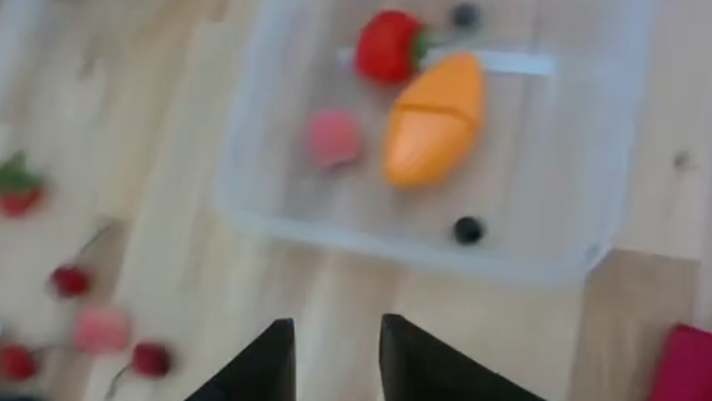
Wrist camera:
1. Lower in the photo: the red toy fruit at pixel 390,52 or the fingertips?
the fingertips
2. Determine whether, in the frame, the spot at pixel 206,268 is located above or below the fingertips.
above
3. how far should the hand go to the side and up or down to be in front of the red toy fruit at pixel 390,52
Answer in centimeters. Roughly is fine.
right 4 and up 7
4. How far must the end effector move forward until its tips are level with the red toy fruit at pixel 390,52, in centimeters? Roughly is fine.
19
